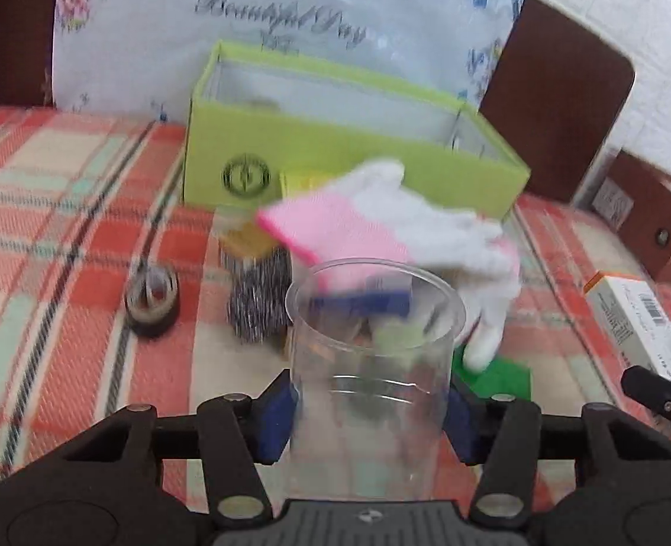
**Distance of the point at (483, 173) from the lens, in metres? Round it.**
About 0.33 m.

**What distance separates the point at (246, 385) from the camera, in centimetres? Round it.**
23 cm or so.

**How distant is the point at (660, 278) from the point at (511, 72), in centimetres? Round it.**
Best guess: 33 cm.

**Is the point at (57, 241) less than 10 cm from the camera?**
no

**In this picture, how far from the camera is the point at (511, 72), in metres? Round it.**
Somewhere near 0.44 m.

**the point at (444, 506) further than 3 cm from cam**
yes

